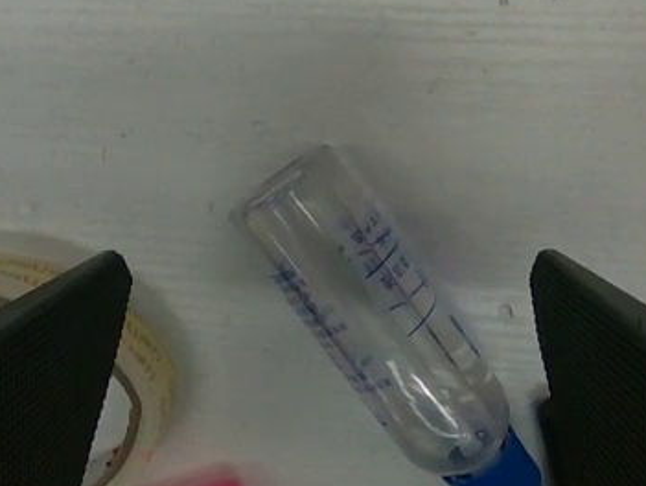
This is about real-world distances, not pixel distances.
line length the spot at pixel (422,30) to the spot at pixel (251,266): 0.079 meters.
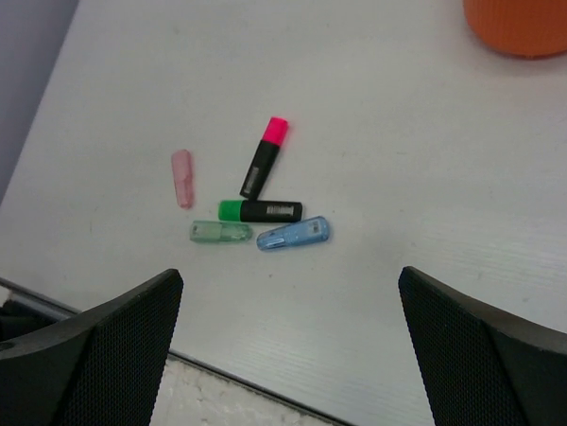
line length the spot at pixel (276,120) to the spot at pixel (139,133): 0.249 meters.
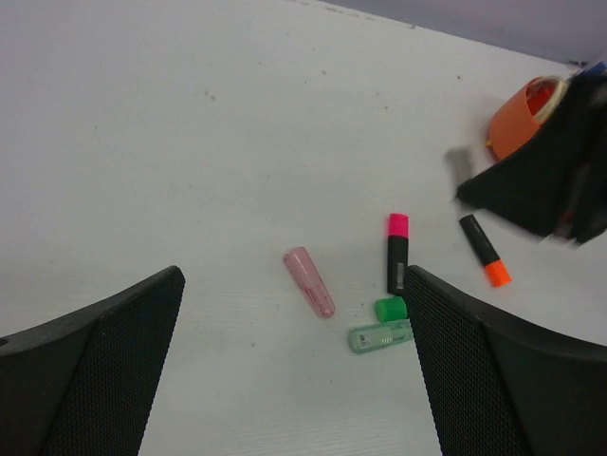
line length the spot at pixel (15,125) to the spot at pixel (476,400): 0.485 meters.
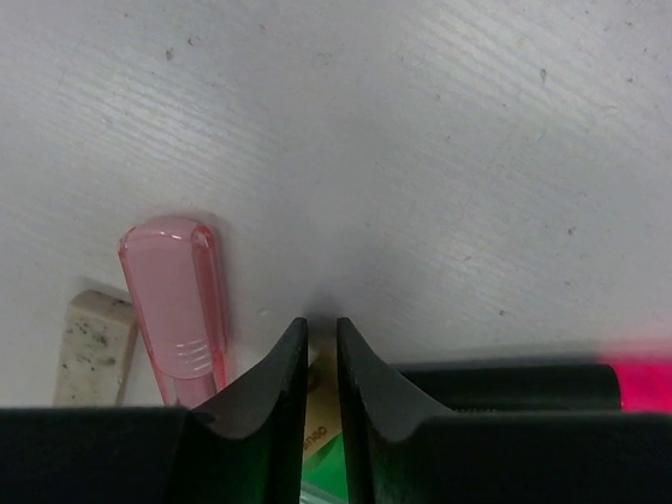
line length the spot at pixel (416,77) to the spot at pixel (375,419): 0.084 meters.
